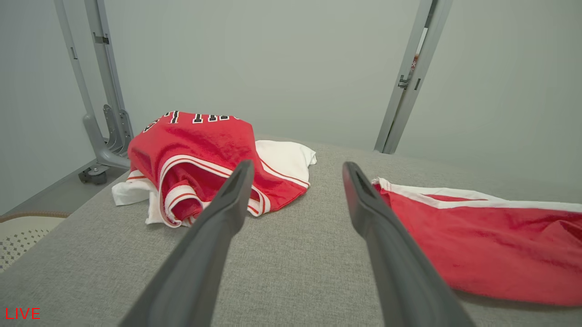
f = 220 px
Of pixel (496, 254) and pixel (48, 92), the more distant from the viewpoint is pixel (48, 92).
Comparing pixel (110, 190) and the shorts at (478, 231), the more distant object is pixel (110, 190).
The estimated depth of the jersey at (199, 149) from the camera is 11.2 in.
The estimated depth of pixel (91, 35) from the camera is 28.0 in.
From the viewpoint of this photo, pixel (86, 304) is 7.0 in away.
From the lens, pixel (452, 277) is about 8.0 in away.
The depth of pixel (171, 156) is 9.8 in.
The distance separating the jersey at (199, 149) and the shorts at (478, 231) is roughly 13.8 in.
